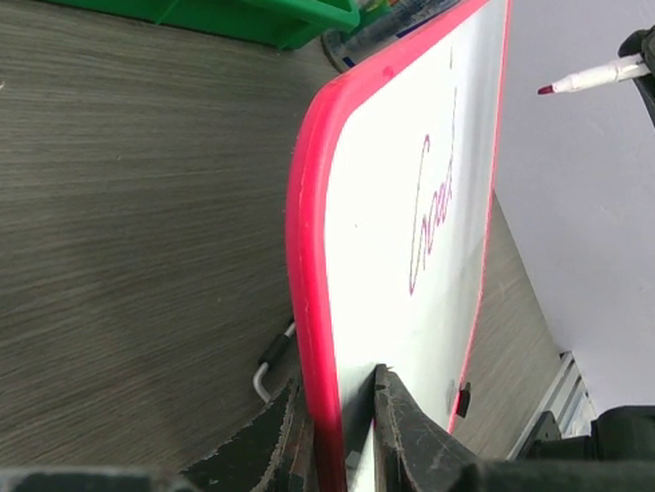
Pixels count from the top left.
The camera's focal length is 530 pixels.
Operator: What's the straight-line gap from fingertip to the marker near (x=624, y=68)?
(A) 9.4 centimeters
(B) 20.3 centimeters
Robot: (B) 20.3 centimeters
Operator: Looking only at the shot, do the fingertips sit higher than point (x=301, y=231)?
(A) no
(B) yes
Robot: (A) no
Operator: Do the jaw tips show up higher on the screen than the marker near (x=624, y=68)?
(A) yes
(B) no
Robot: (B) no
